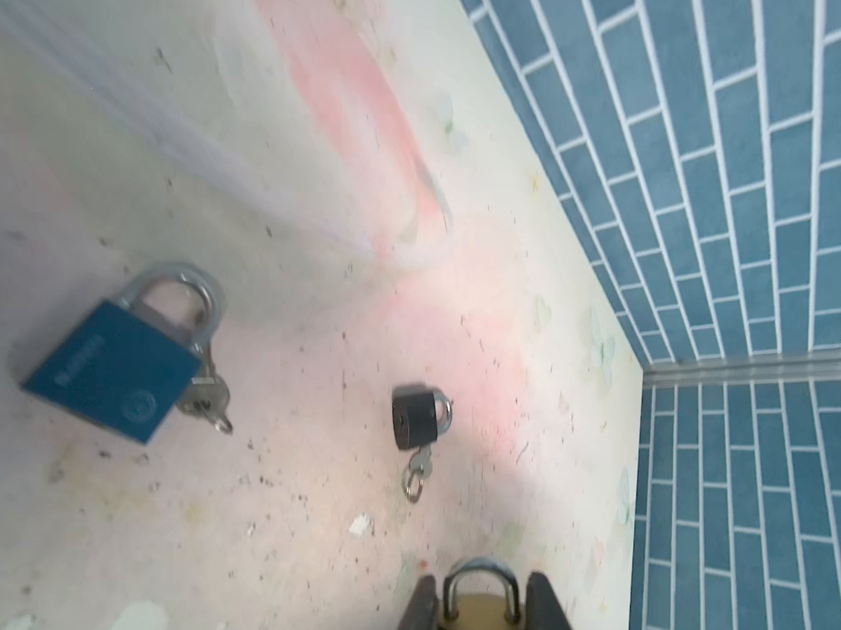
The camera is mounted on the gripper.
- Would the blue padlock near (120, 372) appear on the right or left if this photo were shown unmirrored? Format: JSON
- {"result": "left"}
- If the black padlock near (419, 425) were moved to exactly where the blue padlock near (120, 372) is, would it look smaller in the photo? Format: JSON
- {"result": "no"}
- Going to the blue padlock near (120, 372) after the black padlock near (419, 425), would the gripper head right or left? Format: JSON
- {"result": "left"}
